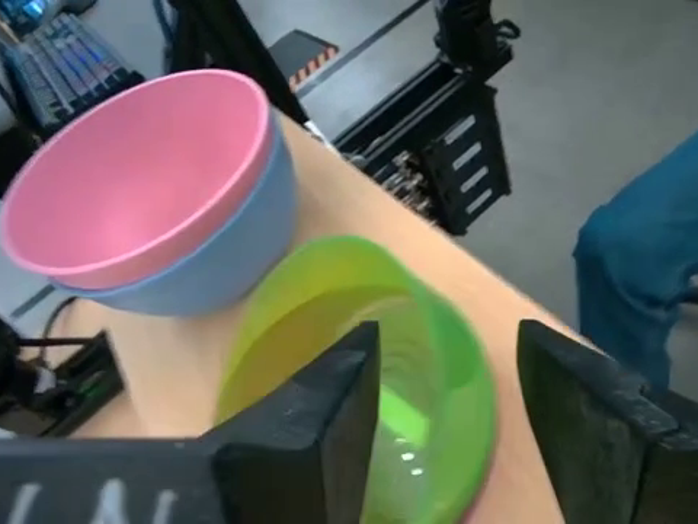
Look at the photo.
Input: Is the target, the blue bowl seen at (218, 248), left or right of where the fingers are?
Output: For the blue bowl seen at (218, 248), it's left.
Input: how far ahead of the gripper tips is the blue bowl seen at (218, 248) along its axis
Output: Roughly 123 millimeters ahead of the tips.
